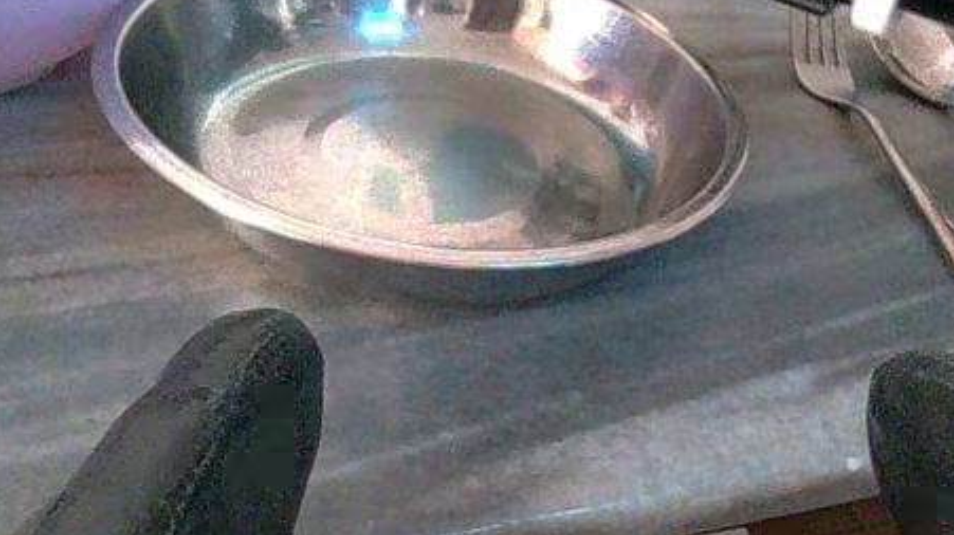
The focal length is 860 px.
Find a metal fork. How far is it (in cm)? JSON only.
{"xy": [823, 75], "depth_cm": 31.6}
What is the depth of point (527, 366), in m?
0.187
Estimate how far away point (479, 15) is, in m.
0.268
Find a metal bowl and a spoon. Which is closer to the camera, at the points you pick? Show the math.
Metal bowl: pixel (430, 121), depth: about 24.6 cm
Spoon: pixel (919, 51), depth: about 33.5 cm
Depths: 24.6 < 33.5
Answer: metal bowl
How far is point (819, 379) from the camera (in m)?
0.199
